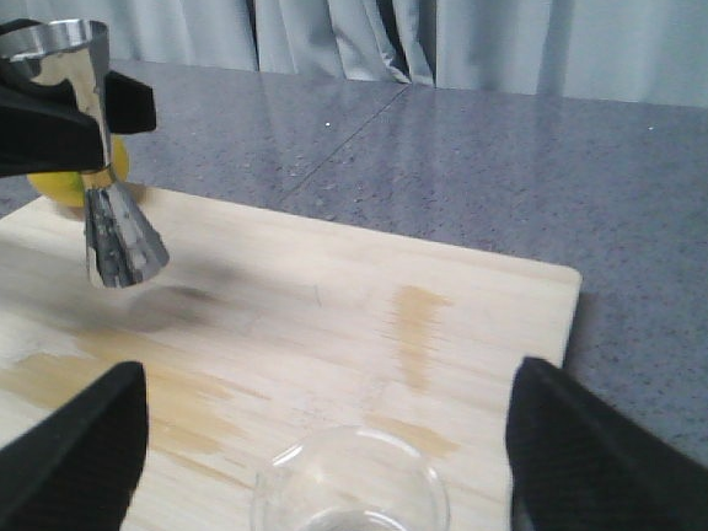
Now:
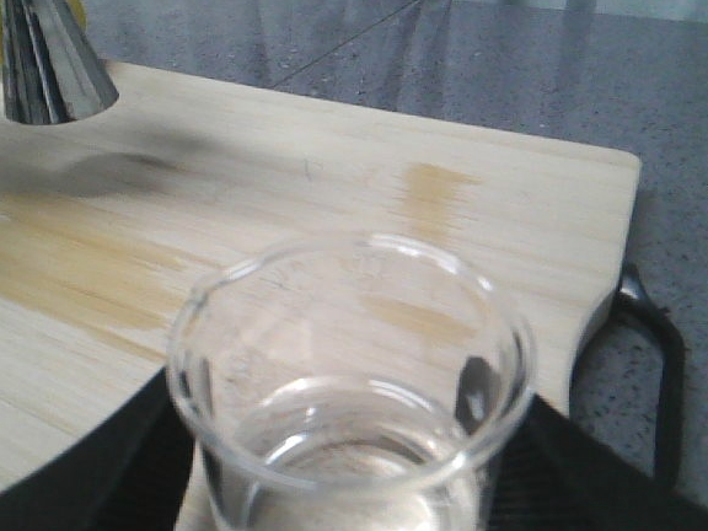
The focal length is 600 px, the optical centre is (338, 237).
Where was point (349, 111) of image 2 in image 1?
[349, 232]
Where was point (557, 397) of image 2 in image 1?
[501, 498]
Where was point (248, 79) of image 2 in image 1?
[264, 190]
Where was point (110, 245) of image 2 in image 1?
[173, 378]
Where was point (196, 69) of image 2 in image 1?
[218, 181]
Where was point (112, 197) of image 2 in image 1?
[169, 331]
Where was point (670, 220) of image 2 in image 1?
[606, 324]
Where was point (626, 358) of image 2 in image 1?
hidden
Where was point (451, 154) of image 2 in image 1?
[431, 274]
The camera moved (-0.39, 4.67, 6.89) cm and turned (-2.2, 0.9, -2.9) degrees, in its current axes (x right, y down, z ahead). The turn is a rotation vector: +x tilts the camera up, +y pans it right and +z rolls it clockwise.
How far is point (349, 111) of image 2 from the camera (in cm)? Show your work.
In image 1: (349, 232)
Lens distortion: small
Without the rotation = (349, 232) rotated by (2.2, -0.9, 2.9) degrees = (340, 209)
Parallax in y = 209 - 111 = 98 px
Pixels from centre = 209 - 237 = -28 px
Depth = (focal length * move down - pixels from centre * move ahead) / parallax = (600 * 4.67 - (-28) * 6.89) / 98 = (2802 - (-192.92)) / 98 = 2994.92 / 98 = 30.6 cm
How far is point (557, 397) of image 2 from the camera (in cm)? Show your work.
In image 1: (501, 498)
Lens distortion: small
Without the rotation = (501, 498) rotated by (2.2, -0.9, 2.9) degrees = (476, 478)
Parallax in x = 476 - 557 = -81 px
Pixels from centre = 476 - 338 = 138 px
Depth = (focal length * move right - pixels from centre * move ahead) / parallax = (600 * (-0.39) - 138 * 6.89) / (-81) = (-234 - 950.82) / (-81) = -1184.82 / (-81) = 14.6 cm
